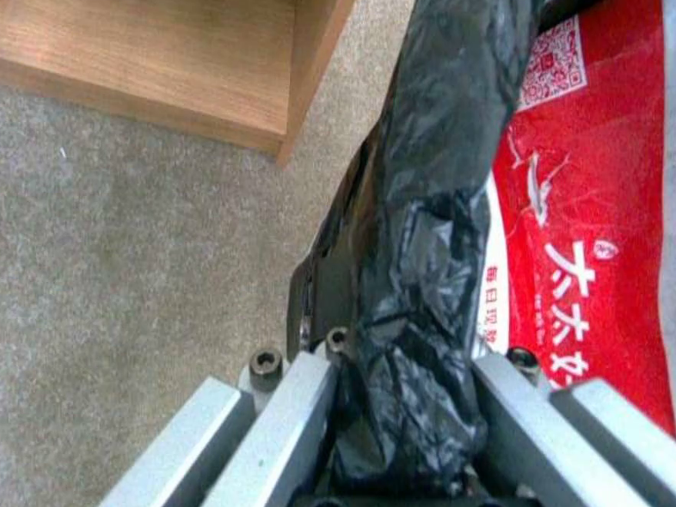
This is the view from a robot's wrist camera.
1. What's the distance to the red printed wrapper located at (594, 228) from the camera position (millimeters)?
I'd estimate 154 mm.
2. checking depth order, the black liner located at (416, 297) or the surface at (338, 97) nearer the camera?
The black liner located at (416, 297) is closer to the camera.
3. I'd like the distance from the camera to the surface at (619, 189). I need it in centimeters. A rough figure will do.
About 15 cm from the camera.
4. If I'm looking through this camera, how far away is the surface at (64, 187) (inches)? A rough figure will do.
About 16 in.
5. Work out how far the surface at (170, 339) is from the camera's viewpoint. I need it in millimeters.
The surface at (170, 339) sits about 413 mm away.
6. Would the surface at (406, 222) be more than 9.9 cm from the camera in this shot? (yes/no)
No
